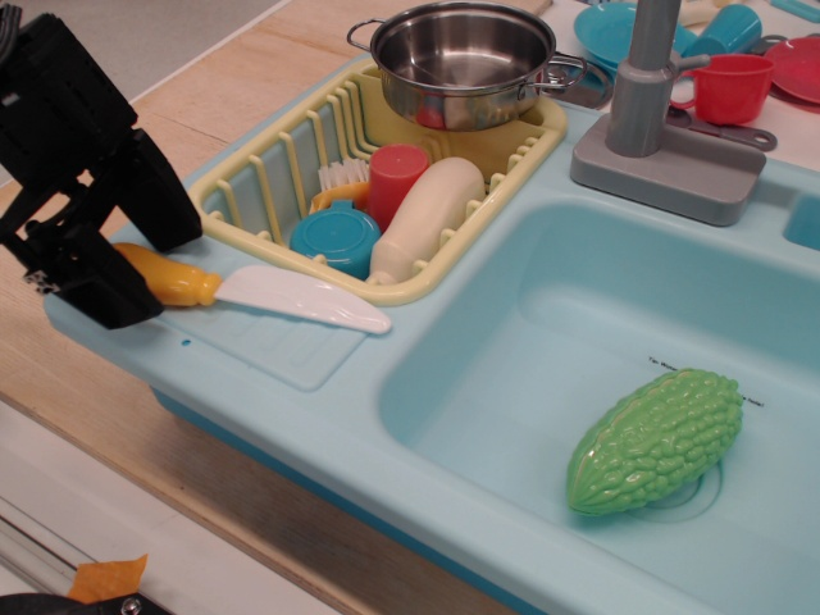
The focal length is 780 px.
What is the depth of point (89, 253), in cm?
28.8
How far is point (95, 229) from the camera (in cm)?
29.4
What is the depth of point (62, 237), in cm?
28.2
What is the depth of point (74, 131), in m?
0.281
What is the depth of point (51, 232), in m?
0.286
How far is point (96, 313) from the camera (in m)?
0.314
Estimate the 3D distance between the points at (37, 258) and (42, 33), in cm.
7.8
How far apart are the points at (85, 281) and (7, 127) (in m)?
0.063
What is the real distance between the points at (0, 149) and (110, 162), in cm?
5.1
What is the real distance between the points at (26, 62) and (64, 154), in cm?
3.6
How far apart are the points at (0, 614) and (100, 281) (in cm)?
12.3
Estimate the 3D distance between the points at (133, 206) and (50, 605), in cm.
17.0
